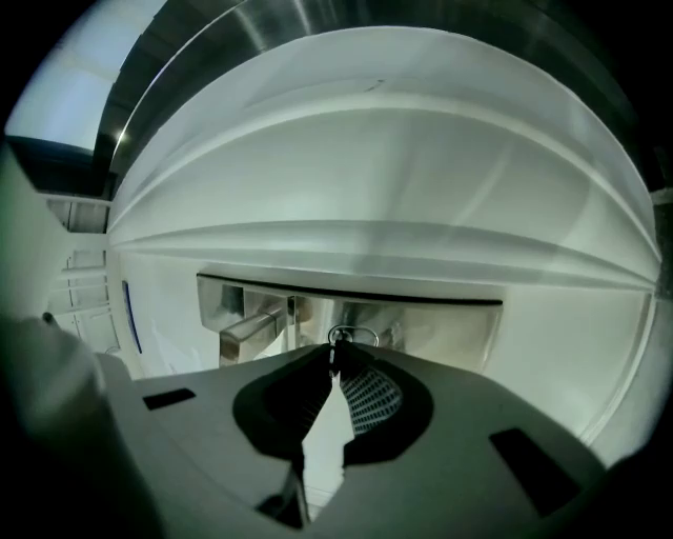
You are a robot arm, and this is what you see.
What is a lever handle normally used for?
It is used to unlatch a door so it can be pulled or pushed open.
Is point x=294, y=330 farther from the camera than the lock plate at x=447, y=328, or is it the other way around?
Farther: point x=294, y=330
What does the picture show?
A fisheye view past a gripper shows a white surface with raised molding and a shiny metal plate with a lever-like handle.
How far does point x=390, y=345 sit from the lock plate at x=447, y=328?
Close to 1.8 inches.
Find the depth of point x=251, y=244.
Looks like 4.1 inches.
From the camera, how far is point x=390, y=345?
4.4 inches.
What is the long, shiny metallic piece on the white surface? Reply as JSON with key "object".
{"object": "metal plate"}
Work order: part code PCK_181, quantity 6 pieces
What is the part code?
PCK_181
